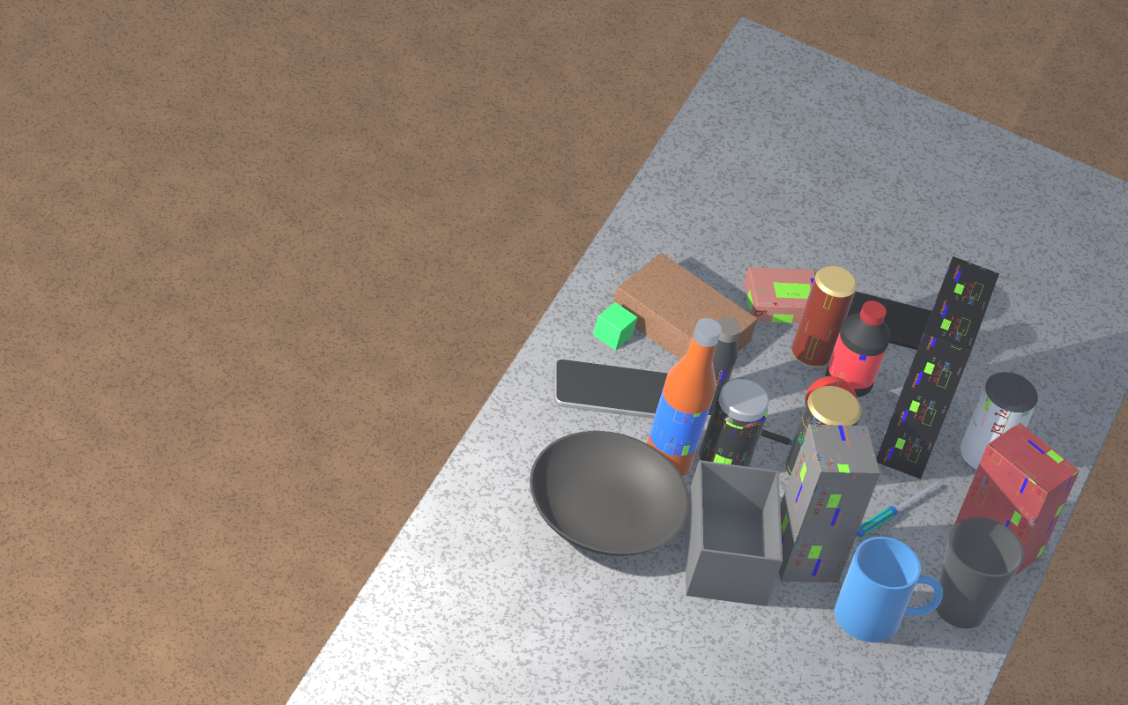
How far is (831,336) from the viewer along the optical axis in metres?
4.214

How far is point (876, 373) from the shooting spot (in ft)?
13.840

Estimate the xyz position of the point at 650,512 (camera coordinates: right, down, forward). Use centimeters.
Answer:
(10.3, 19.0, 402.6)

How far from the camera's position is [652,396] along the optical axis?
415.7cm

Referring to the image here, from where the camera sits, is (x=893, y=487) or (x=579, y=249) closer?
(x=893, y=487)

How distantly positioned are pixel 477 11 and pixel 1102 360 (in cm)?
183.9

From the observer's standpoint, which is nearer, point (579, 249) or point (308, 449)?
point (308, 449)

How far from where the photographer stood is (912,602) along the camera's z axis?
4014 mm

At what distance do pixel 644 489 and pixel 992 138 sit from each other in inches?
34.81

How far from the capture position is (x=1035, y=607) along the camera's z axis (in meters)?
5.165

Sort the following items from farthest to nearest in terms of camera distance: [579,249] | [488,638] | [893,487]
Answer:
[579,249]
[893,487]
[488,638]

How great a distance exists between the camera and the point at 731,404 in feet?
13.193

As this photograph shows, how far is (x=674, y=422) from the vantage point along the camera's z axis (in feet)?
13.164

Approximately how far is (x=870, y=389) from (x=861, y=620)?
40.5cm

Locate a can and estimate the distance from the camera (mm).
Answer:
[998,412], 4106 mm

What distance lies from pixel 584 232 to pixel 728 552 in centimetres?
160.8

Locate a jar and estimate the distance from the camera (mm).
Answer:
[735,424], 4026 mm

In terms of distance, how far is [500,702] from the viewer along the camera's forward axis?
3.794 meters

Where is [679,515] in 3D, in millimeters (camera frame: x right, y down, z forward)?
(135, 192, 3999)
